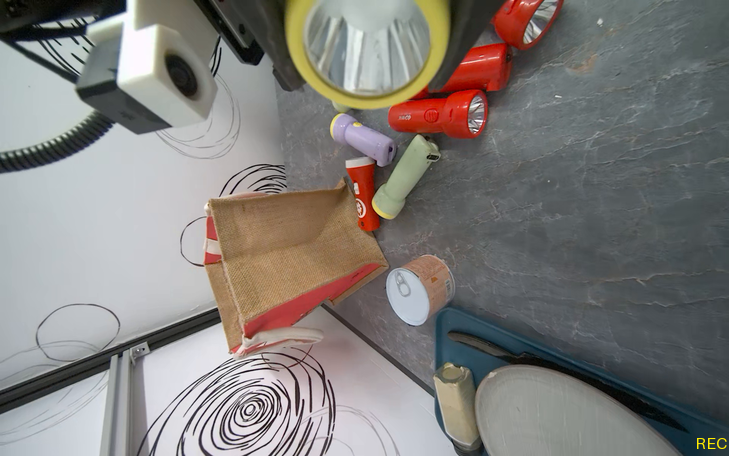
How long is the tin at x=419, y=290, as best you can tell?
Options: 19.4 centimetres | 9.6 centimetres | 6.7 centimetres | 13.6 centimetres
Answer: 9.6 centimetres
